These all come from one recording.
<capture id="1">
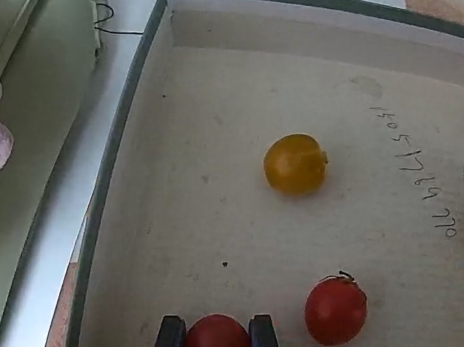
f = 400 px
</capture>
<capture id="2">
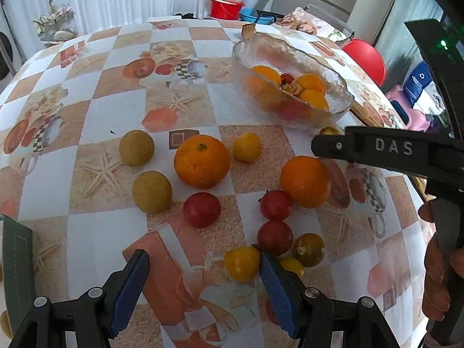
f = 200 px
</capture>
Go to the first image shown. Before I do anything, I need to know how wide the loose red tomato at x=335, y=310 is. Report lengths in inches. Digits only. 0.8
